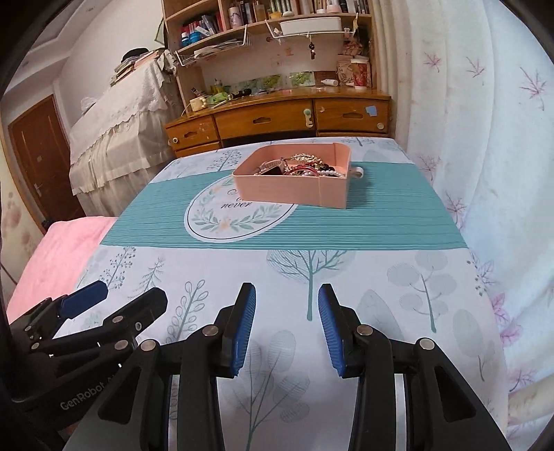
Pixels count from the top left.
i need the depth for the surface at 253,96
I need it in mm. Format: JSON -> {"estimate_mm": 1021}
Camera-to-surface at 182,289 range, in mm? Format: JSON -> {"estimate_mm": 235}
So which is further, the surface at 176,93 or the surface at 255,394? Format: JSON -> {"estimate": "surface at 176,93"}
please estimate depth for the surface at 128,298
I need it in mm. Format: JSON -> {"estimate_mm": 233}
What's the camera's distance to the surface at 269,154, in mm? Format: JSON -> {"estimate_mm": 432}
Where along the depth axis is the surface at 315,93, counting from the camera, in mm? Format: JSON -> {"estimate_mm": 819}
